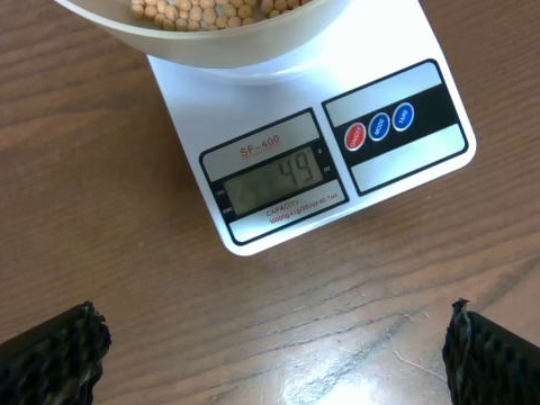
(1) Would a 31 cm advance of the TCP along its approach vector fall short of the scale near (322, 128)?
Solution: No.
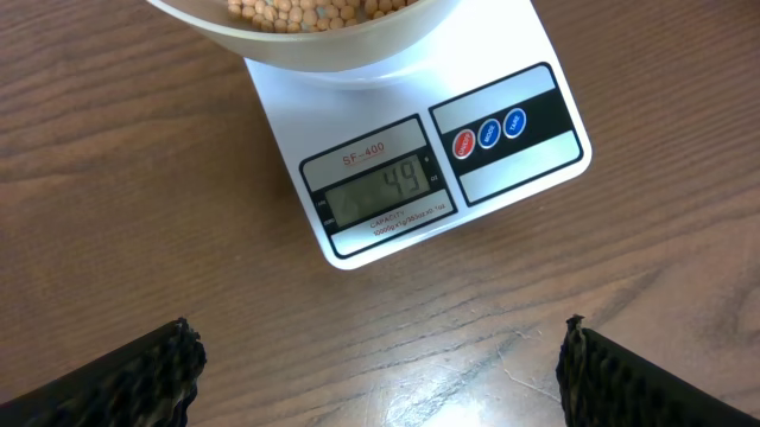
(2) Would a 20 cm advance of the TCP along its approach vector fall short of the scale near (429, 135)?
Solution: No.
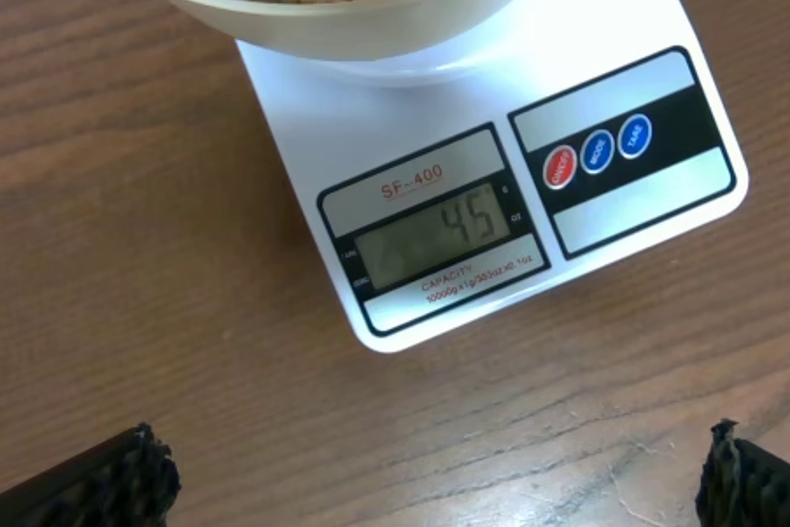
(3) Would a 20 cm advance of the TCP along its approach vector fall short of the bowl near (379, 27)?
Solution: No.
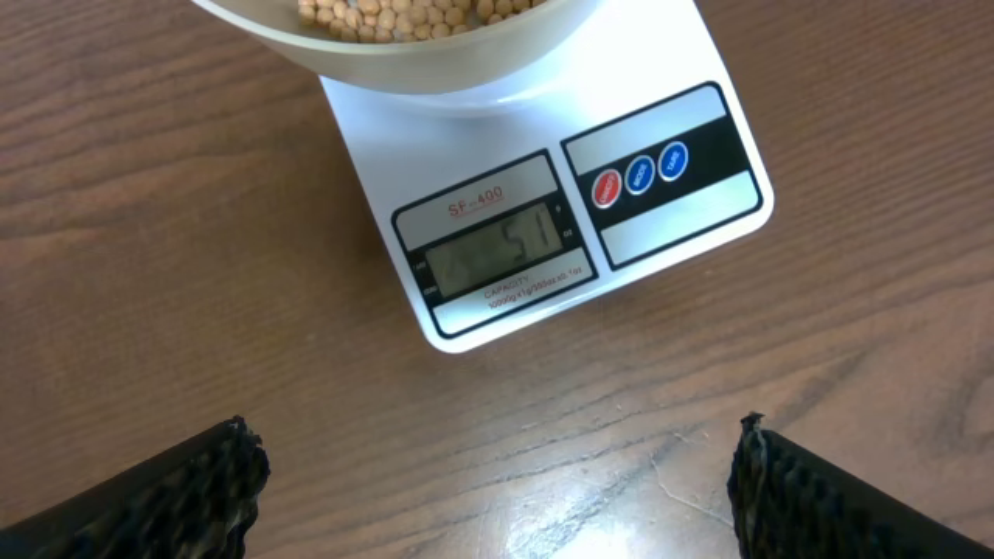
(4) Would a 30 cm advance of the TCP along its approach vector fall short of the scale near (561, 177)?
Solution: No.
